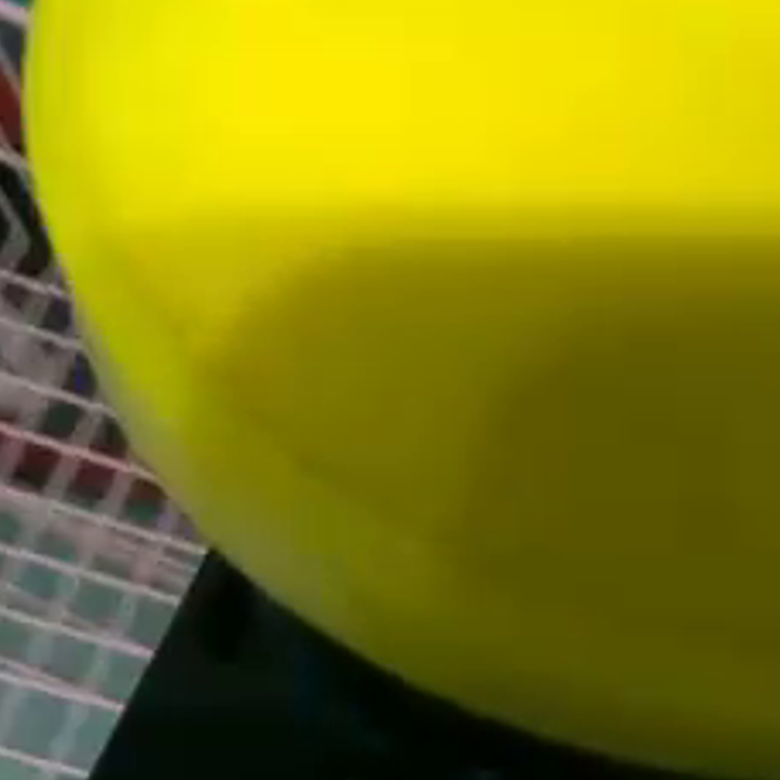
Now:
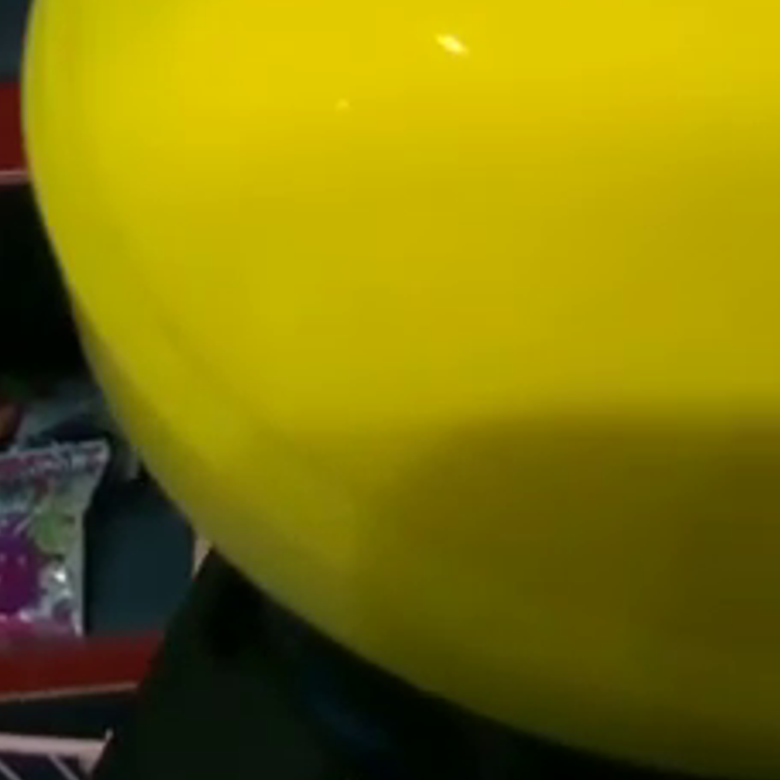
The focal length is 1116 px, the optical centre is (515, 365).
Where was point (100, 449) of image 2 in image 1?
out of view
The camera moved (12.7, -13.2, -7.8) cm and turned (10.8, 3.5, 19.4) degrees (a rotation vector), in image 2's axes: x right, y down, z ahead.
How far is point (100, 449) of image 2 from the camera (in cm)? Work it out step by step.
Match in image 1: out of view, so can't triangulate
Depth ≈ 77.9 cm
